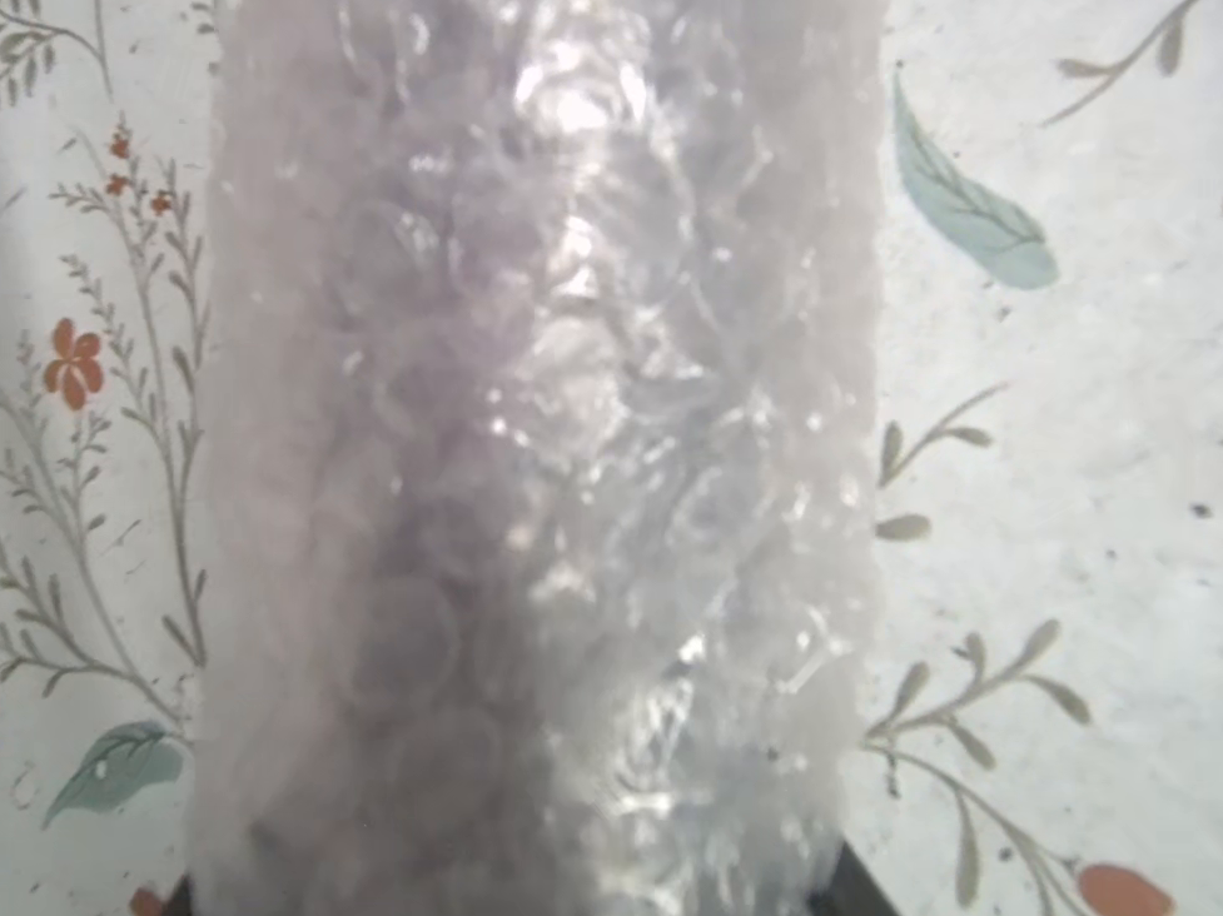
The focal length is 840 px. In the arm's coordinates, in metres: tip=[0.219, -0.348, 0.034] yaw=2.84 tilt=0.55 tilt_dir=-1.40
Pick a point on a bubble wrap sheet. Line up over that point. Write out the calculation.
Bubble wrap sheet: pixel (548, 168)
Going straight down, the gripper lands at: (586, 741)
Offset right in the picture ≈ 0.010 m, ignoring height (the point only appears left of the landing spot because of the viewpoint)
Offset up in the picture ≈ 0.064 m
Picture right, in the arm's axes = (cos(yaw), sin(yaw)) = (cos(2.84), sin(2.84)) = (-0.955, 0.297)
Picture up, in the arm's axes = (-sin(yaw), cos(yaw)) = (-0.297, -0.955)
Move = offset right × picture right + offset up × picture up = 0.010 × (-0.955, 0.297) + 0.064 × (-0.297, -0.955) = (-0.029, -0.058) m
New position = tip + move = (0.219, -0.348) + (-0.029, -0.058) = (0.190, -0.406) m
Length of the move = √((-0.029)² + (-0.058)²) = 0.065 m
Lined up already (within 0.02 m)? 0.065 ≥ 0.02, so no
